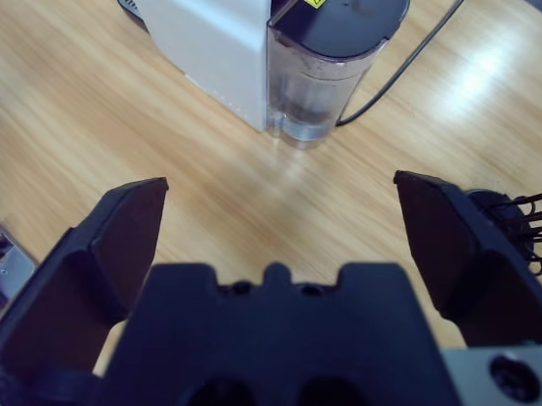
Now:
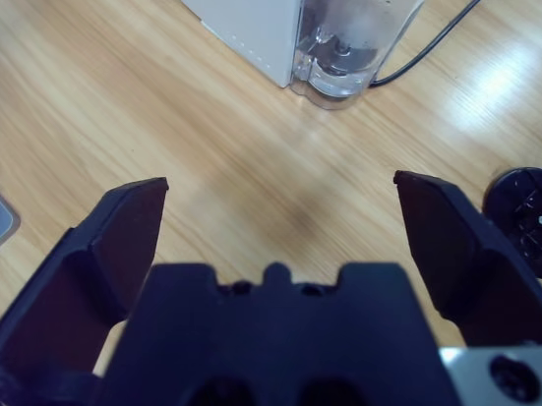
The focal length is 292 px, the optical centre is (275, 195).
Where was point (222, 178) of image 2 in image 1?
[212, 216]
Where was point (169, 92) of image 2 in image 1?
[161, 142]
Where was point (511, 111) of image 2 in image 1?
[462, 138]
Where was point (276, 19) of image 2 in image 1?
[248, 87]
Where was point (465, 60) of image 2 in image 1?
[421, 93]
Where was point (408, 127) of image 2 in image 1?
[371, 159]
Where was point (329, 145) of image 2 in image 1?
[303, 180]
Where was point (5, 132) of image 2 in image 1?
[18, 187]
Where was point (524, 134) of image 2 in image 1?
[474, 158]
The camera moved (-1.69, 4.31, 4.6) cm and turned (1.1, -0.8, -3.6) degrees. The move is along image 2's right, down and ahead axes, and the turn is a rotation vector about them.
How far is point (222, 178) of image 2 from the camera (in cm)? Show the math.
In image 1: (212, 216)
Lens distortion: small
Corrected for the turn = (212, 216) rotated by (-1.1, 0.8, 3.6) degrees = (215, 218)
Shift in y = 218 - 178 = 40 px
Pixels from centre = 218 - 195 = 23 px
Depth = (focal length * move down - pixels from centre * move ahead) / shift = (292 * 4.31 - 23 * 4.6) / 40 = (1258.52 - 105.8) / 40 = 1152.72 / 40 = 28.8 cm
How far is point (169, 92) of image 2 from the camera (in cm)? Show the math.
In image 1: (161, 142)
Lens distortion: small
Corrected for the turn = (161, 142) rotated by (-1.1, 0.8, 3.6) degrees = (169, 141)
Shift in y = 141 - 92 = 49 px
Pixels from centre = 141 - 195 = -54 px
Depth = (focal length * move down - pixels from centre * move ahead) / shift = (292 * 4.31 - (-54) * 4.6) / 49 = (1258.52 - (-248.4)) / 49 = 1506.92 / 49 = 30.8 cm
